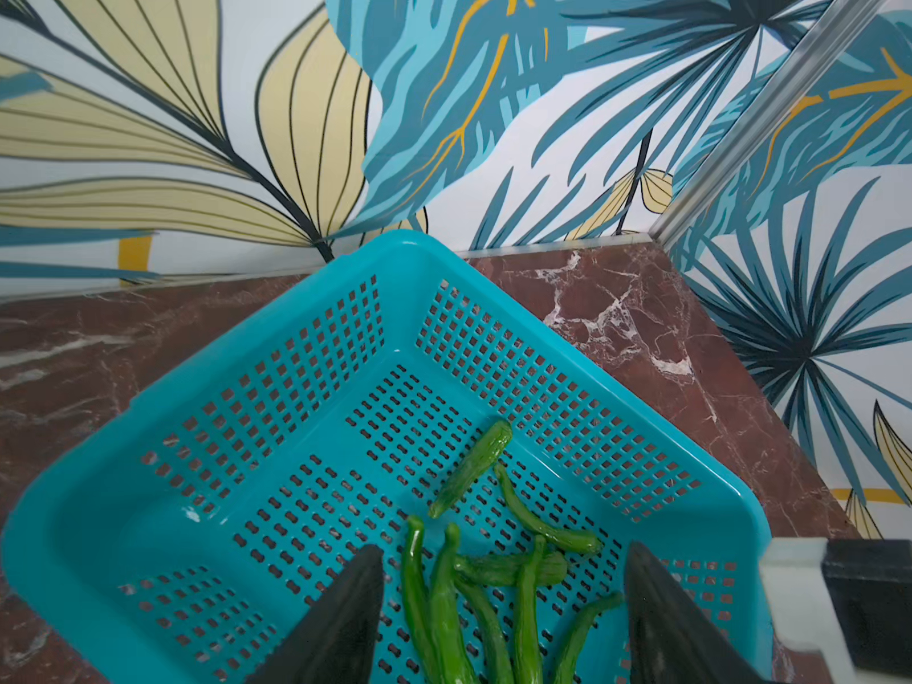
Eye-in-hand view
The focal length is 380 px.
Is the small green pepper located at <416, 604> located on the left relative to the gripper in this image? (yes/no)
Yes.

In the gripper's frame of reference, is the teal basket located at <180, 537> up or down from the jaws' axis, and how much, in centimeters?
Down by 10.9 centimeters.

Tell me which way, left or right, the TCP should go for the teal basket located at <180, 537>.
Left.

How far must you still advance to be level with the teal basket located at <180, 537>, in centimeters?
Approx. 8.8 centimeters.

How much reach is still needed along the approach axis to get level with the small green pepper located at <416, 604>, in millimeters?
Approx. 93 millimeters.

